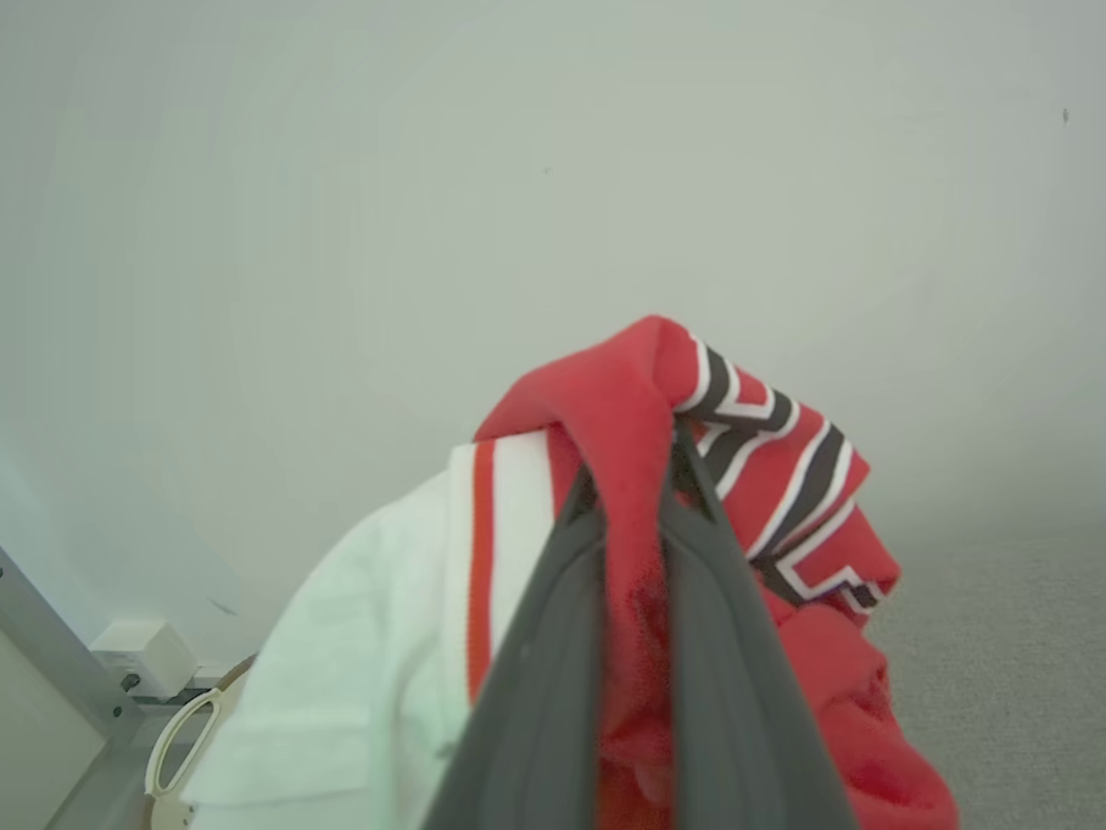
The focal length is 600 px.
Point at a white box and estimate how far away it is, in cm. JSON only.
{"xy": [144, 653], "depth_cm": 60.8}
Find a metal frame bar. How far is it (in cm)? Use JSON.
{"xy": [22, 612], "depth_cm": 55.6}
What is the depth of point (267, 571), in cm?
56.5
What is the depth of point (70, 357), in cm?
49.2
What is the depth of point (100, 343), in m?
0.484
